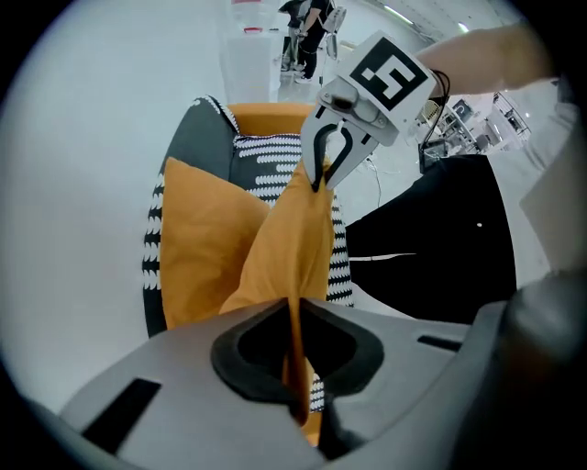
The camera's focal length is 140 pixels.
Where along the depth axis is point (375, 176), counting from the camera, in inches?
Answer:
Around 47.1 inches.
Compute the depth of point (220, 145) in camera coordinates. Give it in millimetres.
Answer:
524 millimetres or so.
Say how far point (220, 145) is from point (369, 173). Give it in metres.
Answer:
The distance is about 1.287 metres.
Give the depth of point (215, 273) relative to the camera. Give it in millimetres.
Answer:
275 millimetres or so.
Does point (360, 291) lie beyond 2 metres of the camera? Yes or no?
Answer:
No.
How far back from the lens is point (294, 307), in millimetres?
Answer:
98 millimetres or so.
